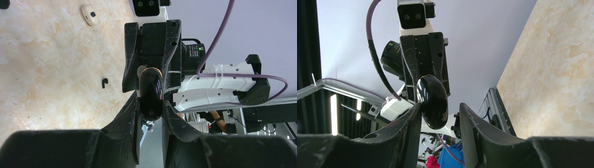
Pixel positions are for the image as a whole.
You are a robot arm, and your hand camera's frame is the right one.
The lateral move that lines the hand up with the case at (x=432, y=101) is 0.008 metres left.
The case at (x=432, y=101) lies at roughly 0.140 metres from the camera.
